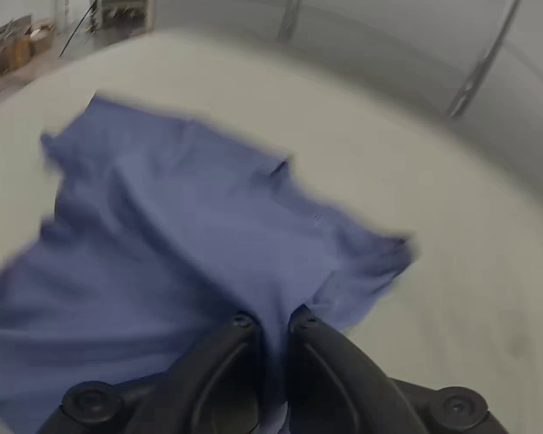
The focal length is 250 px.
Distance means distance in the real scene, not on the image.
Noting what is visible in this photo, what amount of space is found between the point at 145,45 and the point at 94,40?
9.436 ft

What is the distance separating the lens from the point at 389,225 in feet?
0.97

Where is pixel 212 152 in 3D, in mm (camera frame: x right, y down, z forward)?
(-60, -65, 241)

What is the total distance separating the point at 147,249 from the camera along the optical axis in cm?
16.4

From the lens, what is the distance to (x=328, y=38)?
101.6 cm

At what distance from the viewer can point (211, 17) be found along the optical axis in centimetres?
109.9

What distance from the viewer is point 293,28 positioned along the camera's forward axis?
1.04 metres

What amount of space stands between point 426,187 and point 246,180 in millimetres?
323

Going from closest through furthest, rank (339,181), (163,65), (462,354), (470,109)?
(462,354)
(339,181)
(163,65)
(470,109)

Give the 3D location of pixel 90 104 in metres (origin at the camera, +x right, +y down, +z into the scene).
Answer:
(-0.291, -0.173, 0.299)

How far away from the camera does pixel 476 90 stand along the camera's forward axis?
2.840 ft

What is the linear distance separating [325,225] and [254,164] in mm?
92

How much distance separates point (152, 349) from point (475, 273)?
0.40m

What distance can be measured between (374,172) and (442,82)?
1.11m

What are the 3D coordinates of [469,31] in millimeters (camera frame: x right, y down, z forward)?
(950, -877, 688)

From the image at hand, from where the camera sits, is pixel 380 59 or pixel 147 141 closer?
pixel 147 141

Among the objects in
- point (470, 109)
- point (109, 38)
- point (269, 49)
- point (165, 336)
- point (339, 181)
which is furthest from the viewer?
point (109, 38)

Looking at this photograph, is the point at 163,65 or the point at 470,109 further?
the point at 470,109

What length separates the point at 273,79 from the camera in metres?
0.49

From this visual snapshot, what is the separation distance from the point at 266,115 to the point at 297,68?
1.031 ft

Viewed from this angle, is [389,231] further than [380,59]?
No

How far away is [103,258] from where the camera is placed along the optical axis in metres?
0.15

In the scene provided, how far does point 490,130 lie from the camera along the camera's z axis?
0.96m
